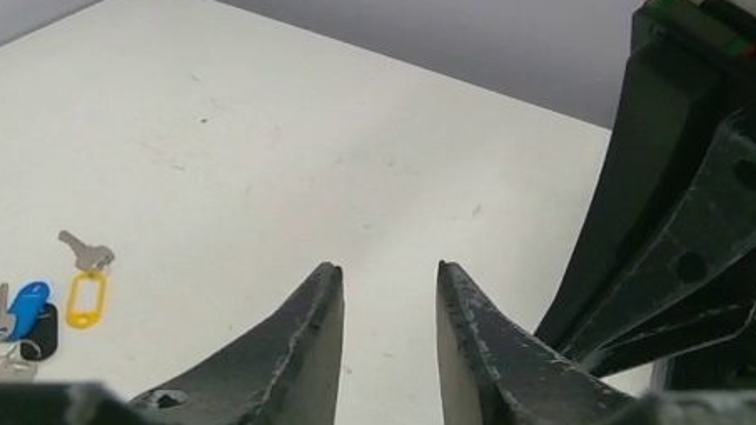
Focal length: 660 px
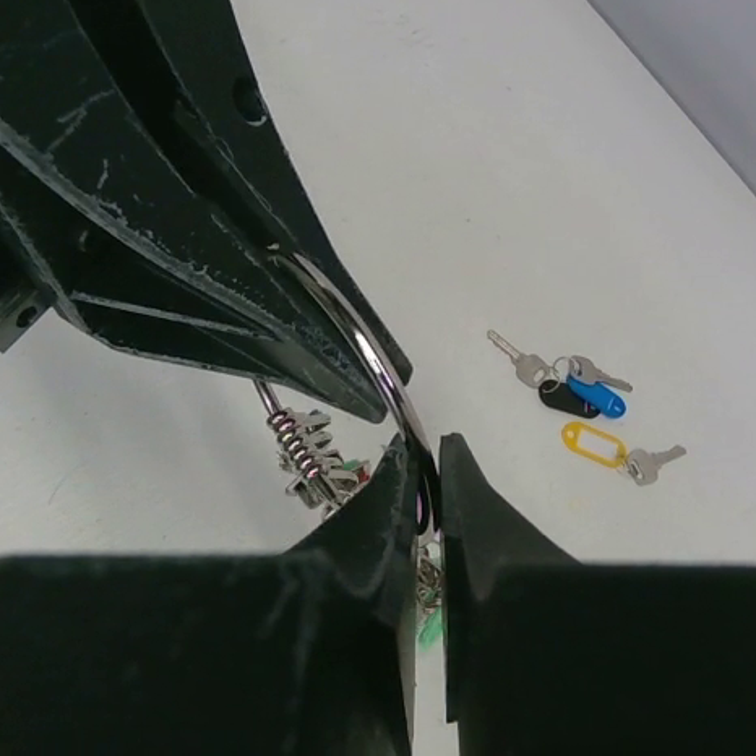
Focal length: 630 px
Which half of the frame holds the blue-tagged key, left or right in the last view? right
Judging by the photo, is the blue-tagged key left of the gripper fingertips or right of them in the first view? left
